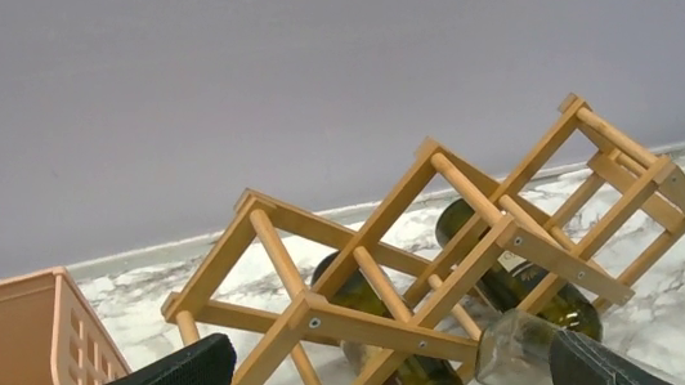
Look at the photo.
Query: If the wooden wine rack near [520, 228] were knocked straight sideways toward the closer of the photo's left and right edges, which edge would it head for, right or left? Answer in JSON.
Result: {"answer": "right"}
Query: If the wooden wine rack near [520, 228] were slid straight up to the top edge of the photo, would it still be in the left half? Answer in JSON.
Result: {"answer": "no"}
